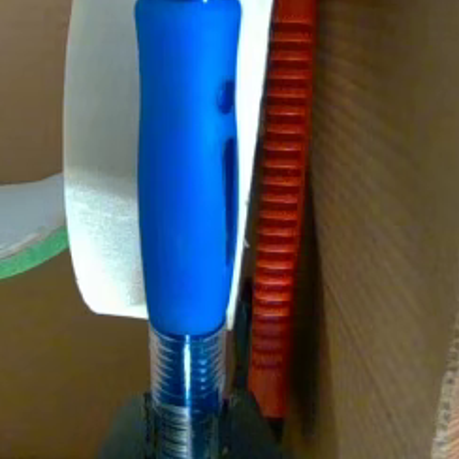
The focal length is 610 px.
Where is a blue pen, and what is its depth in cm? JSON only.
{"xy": [189, 12], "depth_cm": 6.5}
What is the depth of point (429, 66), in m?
0.085
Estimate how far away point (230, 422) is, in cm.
8.0
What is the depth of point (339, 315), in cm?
13.8
